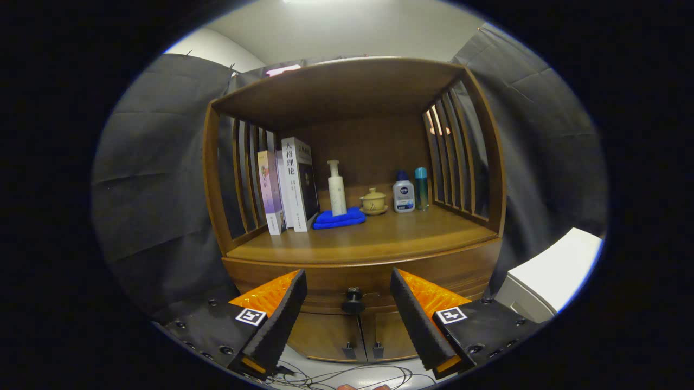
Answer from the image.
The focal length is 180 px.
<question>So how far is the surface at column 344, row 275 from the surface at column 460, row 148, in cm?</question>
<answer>In the real scene, the surface at column 344, row 275 and the surface at column 460, row 148 are separated by 40.2 centimeters, point to point.</answer>
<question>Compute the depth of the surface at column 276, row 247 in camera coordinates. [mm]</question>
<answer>The camera sees the surface at column 276, row 247 at a depth of 327 millimeters.</answer>
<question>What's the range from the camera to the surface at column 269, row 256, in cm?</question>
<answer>The distance between the lens and the surface at column 269, row 256 is 28.0 centimeters.</answer>
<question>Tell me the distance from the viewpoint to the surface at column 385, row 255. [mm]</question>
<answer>The distance from the camera to the surface at column 385, row 255 is 256 millimeters.</answer>
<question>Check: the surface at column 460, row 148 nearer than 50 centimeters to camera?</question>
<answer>Yes</answer>
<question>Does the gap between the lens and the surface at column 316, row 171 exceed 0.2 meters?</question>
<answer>Yes</answer>
